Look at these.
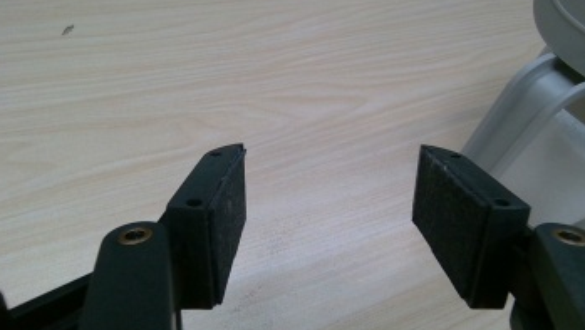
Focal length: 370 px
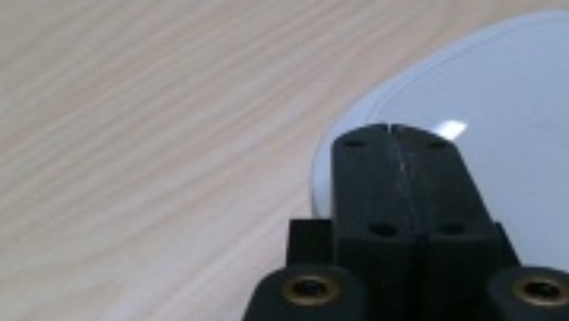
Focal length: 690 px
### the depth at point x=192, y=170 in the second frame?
roughly 27.0cm

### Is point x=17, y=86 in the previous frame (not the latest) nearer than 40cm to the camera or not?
yes

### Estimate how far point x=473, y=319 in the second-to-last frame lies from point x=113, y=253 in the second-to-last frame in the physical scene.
roughly 15.9cm

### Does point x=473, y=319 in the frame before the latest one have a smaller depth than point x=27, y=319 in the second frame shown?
yes

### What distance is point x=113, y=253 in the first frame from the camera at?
roughly 6.8cm

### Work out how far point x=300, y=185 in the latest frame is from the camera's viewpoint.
roughly 26.3cm

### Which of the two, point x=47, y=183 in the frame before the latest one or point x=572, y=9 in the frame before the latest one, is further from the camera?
point x=47, y=183 in the frame before the latest one

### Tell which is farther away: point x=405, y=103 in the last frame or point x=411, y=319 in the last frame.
point x=405, y=103 in the last frame

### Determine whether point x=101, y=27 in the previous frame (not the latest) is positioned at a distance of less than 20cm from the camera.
no

